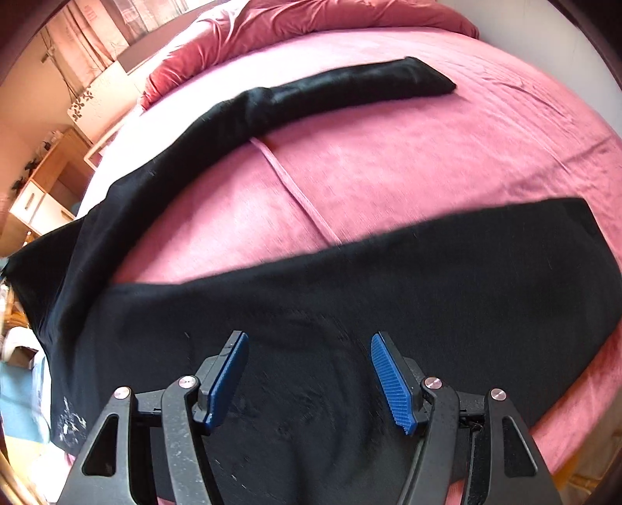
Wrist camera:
what is distance of the bed at pixel (408, 155) to the camera
[A] 11.4 cm
[B] 17.7 cm

B

Identify the one closer to the camera: pixel (276, 361) or pixel (385, 425).
[A] pixel (385, 425)
[B] pixel (276, 361)

A

Find the distance between pixel (427, 311) and the camera.
[A] 24.2 cm
[B] 12.3 cm
[C] 47.4 cm

B

Tell me the distance between the camera and the pants at pixel (388, 295).
[A] 5.6 cm
[B] 13.2 cm
[C] 8.6 cm

B

depth of pixel (419, 429)
[A] 6.1 cm
[B] 12.8 cm
[C] 27.1 cm

A

7 cm: is pixel (500, 248) farther than that from the camera?
[A] No
[B] Yes

B

